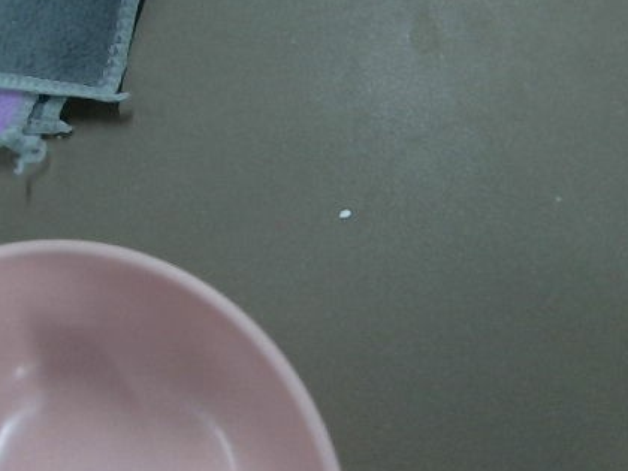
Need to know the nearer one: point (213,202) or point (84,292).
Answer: point (84,292)
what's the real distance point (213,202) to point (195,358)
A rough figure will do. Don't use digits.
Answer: five centimetres
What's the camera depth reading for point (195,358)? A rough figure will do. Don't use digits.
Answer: nineteen centimetres
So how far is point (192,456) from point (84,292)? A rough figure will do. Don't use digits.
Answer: five centimetres
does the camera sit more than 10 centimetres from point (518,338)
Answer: yes
